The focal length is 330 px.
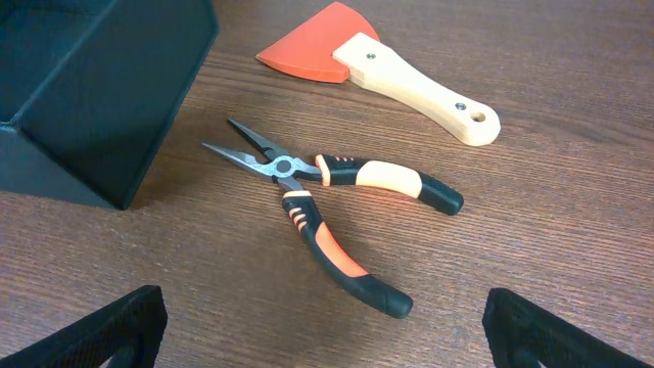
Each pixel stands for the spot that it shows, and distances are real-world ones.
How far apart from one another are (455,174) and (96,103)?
0.21m

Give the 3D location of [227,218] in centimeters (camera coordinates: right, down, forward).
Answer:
(-5.9, 2.2, 20.2)

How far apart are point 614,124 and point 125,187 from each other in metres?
0.34

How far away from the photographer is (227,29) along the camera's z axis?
0.963 feet

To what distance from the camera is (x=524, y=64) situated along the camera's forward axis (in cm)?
26.6

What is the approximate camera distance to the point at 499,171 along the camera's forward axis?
0.709 ft

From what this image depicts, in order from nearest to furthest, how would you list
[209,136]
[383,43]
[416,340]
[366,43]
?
1. [416,340]
2. [209,136]
3. [366,43]
4. [383,43]

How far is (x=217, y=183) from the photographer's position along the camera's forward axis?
21.4 centimetres

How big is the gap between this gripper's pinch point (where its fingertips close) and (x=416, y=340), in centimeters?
9.7

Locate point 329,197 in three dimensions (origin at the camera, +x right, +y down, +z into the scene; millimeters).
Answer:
(3, 9, 208)

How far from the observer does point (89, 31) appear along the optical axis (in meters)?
0.17

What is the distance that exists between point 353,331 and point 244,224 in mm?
86

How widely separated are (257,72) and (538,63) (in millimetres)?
228

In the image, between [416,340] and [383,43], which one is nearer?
[416,340]

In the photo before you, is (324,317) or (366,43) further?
(366,43)

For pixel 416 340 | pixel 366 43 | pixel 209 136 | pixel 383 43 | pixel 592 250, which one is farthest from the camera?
pixel 383 43

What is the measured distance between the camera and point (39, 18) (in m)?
0.30

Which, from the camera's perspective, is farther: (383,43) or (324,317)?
(383,43)

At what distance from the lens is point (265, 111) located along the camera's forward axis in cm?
24.4

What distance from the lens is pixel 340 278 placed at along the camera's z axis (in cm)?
16.9

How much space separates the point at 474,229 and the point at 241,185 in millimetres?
146

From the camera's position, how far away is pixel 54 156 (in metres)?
0.16

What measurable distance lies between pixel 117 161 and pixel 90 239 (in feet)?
0.16

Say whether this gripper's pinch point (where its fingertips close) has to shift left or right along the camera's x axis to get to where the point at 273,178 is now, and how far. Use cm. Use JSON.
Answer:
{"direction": "left", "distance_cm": 3.1}

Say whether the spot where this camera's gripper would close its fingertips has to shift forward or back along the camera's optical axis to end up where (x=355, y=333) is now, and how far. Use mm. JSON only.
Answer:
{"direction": "forward", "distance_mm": 74}

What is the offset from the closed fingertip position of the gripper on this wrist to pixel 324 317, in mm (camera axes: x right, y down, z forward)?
(0, 35, 78)

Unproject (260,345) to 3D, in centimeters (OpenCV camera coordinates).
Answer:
(-3.2, 8.2, 16.7)
